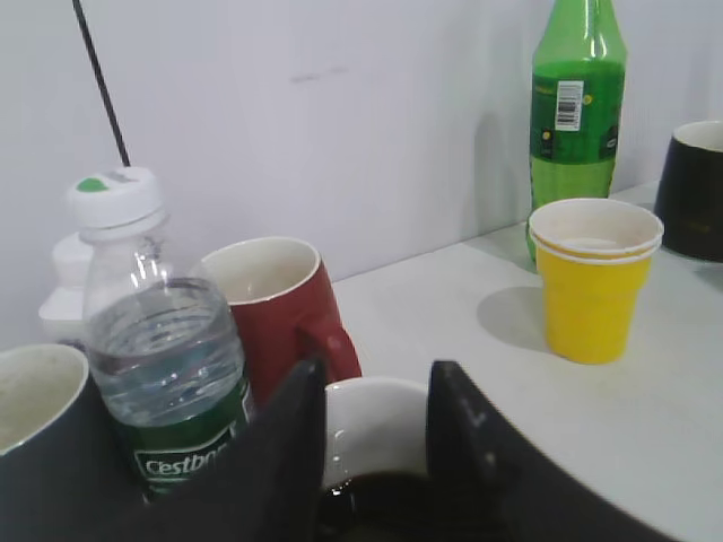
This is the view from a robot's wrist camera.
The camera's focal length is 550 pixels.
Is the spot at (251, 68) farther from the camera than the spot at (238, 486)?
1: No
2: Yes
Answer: 2
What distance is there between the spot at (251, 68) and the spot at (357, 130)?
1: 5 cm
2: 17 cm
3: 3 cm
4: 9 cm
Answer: 4
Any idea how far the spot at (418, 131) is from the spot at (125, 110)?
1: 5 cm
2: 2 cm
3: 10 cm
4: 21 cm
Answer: 4
